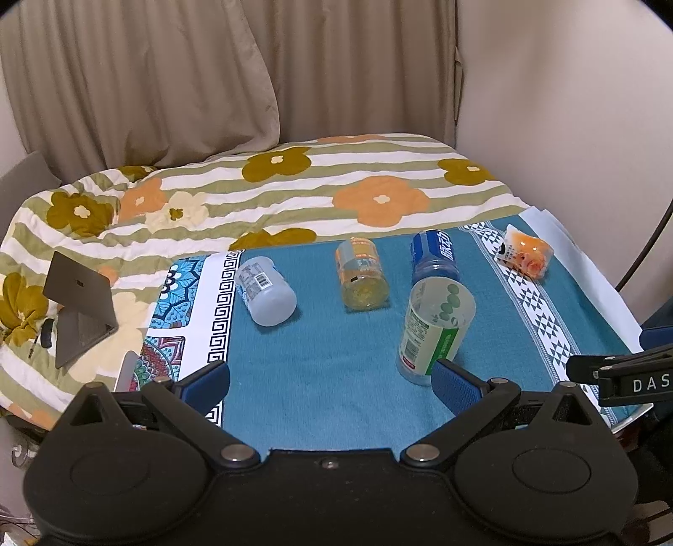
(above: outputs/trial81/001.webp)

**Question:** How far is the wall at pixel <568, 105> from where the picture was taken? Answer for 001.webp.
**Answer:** 63.7cm.

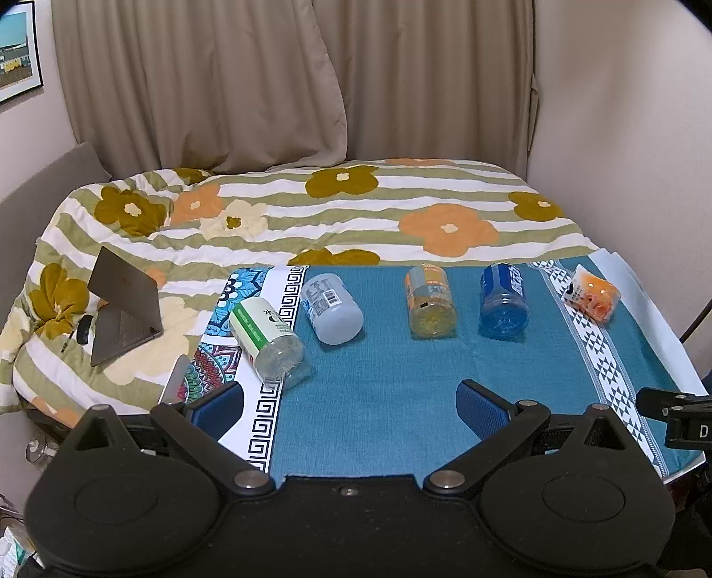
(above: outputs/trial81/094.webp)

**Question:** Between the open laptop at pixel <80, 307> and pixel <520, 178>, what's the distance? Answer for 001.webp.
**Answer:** 147.8cm.

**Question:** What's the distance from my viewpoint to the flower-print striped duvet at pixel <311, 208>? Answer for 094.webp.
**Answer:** 104.5cm.

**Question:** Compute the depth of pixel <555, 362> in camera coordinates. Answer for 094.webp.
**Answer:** 36.3cm.

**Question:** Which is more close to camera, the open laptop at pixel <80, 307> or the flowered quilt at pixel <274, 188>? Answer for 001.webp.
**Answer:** The open laptop.

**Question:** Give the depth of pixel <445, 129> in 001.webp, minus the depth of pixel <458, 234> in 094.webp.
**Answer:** 44.1cm.

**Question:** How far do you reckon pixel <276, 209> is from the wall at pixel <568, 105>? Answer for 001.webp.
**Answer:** 101.1cm.

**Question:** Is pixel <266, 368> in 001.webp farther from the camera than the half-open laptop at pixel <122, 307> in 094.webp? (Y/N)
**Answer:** N.

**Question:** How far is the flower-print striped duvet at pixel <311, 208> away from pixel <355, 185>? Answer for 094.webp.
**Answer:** 18.6cm.

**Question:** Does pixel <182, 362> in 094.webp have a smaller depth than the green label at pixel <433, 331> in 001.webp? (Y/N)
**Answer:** N.

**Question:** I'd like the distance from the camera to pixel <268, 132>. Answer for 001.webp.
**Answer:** 119.7cm.

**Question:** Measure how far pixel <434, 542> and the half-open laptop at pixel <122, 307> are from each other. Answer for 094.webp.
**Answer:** 77.6cm.

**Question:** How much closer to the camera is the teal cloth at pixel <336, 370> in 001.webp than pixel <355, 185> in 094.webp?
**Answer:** 75.7cm.

